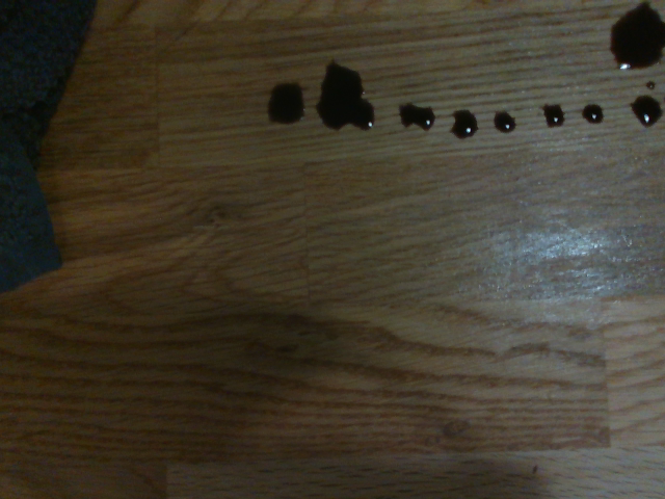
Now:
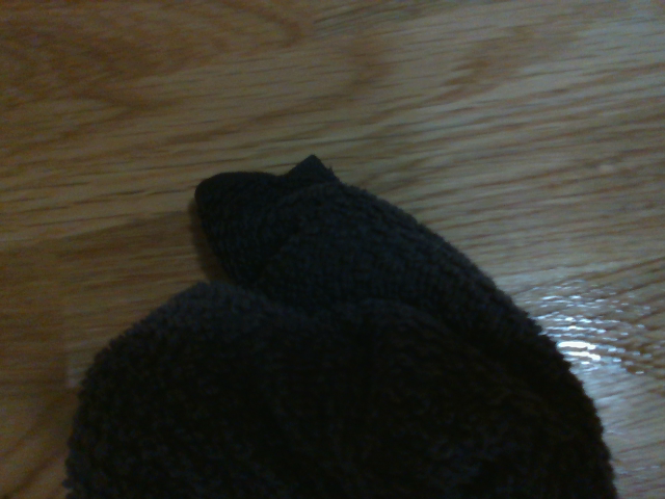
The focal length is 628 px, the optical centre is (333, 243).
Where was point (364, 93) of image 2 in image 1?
out of view
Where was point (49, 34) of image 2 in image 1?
out of view
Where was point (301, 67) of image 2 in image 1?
out of view
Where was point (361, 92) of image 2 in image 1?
out of view
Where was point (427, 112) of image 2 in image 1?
out of view
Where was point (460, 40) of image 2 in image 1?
out of view
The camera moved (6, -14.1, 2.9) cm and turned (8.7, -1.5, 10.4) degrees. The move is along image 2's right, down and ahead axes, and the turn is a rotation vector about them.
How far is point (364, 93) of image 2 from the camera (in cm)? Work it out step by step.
Same point in image 1: out of view, so can't triangulate
Estimated depth ~ 22.9 cm
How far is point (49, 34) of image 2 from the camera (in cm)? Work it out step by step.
Same point in image 1: out of view, so can't triangulate
Estimated depth ~ 23.9 cm
